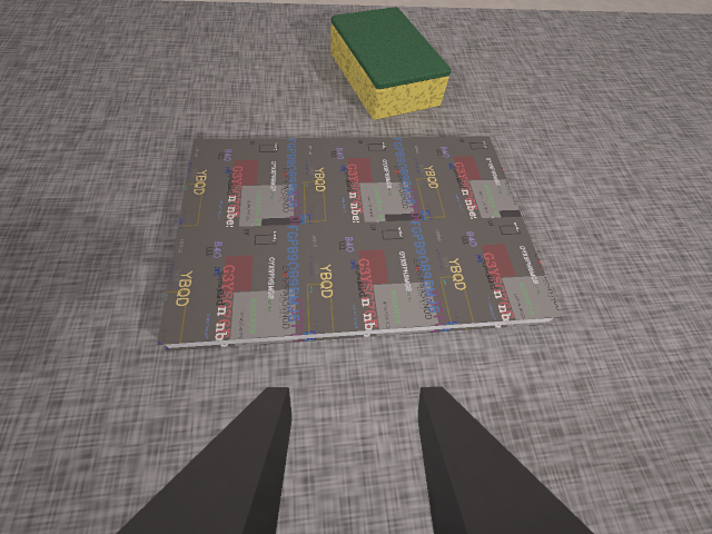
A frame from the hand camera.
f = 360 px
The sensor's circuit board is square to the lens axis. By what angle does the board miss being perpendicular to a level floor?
60 degrees
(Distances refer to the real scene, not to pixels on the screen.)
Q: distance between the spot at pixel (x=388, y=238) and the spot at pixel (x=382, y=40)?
0.206 metres
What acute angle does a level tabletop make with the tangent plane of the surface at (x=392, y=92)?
87 degrees
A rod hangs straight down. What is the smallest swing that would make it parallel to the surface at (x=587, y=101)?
90 degrees
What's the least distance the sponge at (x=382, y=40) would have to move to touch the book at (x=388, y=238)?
0.036 metres
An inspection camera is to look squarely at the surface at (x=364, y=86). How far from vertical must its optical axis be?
89 degrees
